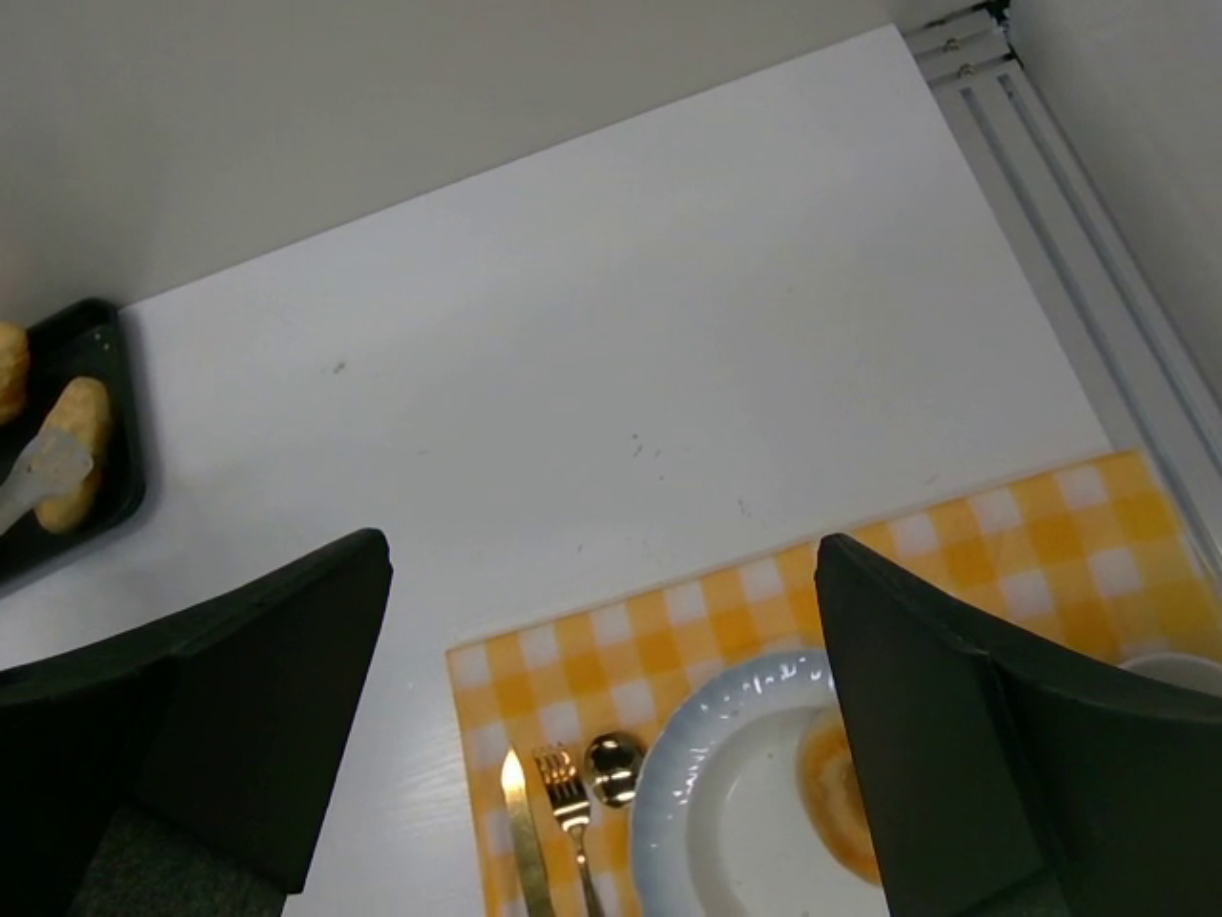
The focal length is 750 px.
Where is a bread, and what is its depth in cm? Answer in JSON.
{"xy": [825, 759], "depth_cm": 39.8}
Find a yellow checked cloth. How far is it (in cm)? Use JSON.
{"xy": [1075, 553], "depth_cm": 43.6}
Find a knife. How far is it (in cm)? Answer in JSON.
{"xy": [531, 870], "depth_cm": 46.0}
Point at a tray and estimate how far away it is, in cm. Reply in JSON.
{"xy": [79, 342], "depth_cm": 70.1}
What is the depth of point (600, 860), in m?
0.45
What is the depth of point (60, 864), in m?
0.07
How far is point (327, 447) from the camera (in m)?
0.60
